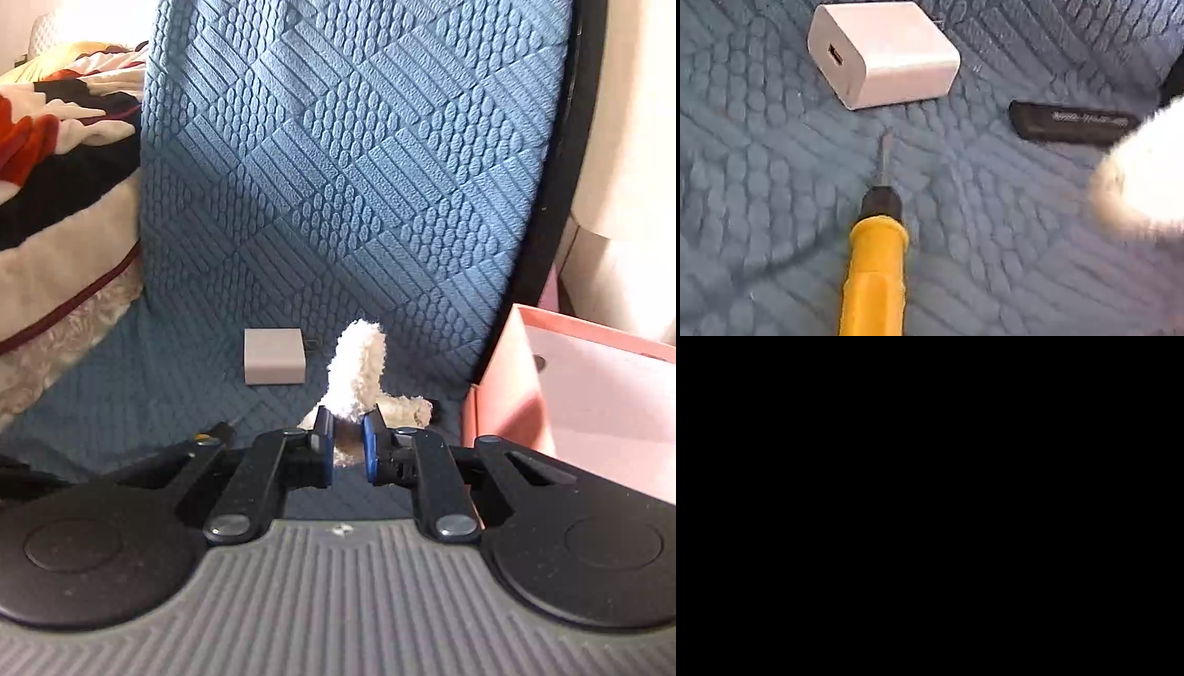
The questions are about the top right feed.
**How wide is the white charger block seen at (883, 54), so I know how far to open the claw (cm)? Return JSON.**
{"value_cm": 6.5}

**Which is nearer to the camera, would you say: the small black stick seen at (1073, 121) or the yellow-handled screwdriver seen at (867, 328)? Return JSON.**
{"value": "yellow-handled screwdriver"}

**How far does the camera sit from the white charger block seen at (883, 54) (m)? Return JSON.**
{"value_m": 0.270}

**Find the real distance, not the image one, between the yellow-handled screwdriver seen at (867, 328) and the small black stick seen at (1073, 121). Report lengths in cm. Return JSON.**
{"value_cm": 19.9}

